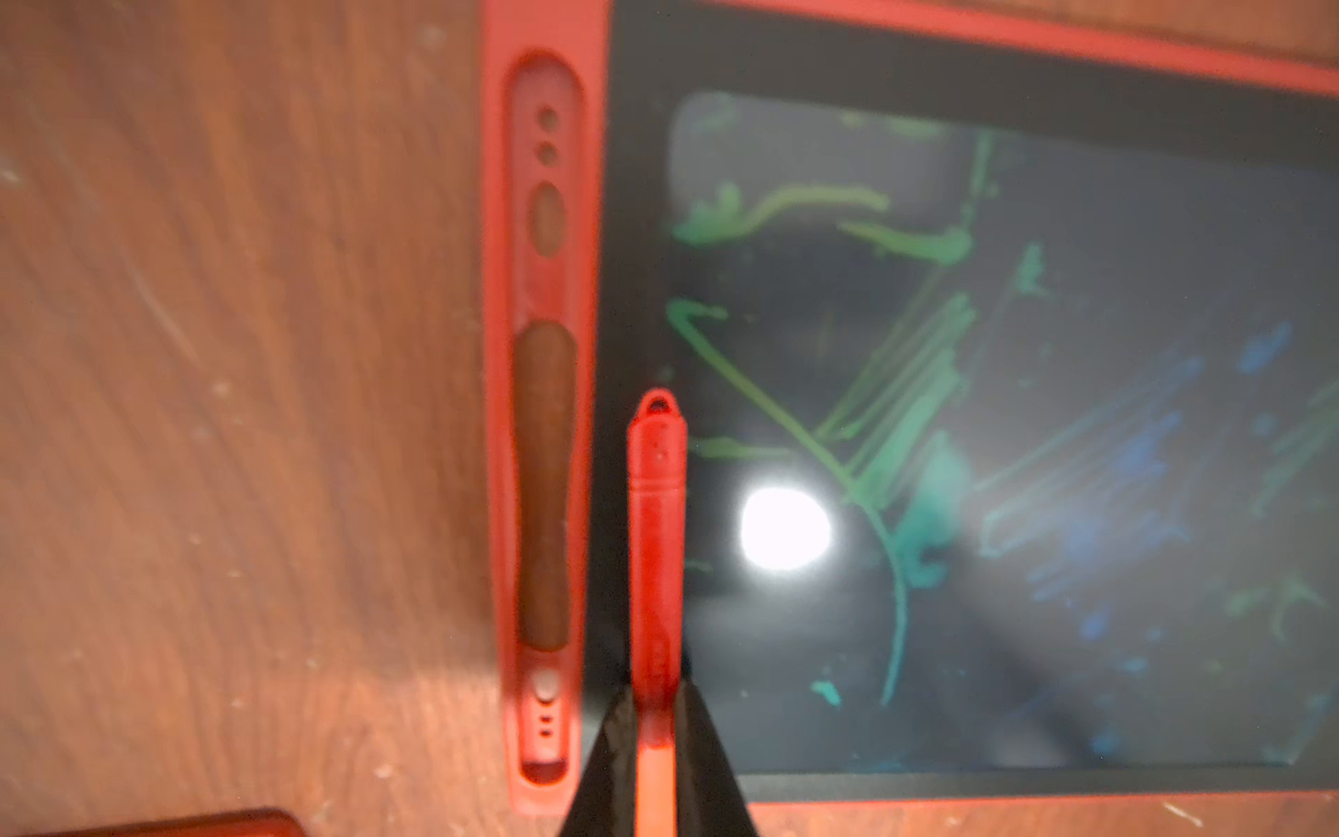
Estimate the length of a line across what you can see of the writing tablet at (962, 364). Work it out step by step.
Real size ≈ 14.5 cm
Opposite edges: (962, 44), (962, 796)
Size in the image = 796 - 44 = 752 px
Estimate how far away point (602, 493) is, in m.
0.08
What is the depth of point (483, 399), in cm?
7.7
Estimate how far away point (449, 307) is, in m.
0.07
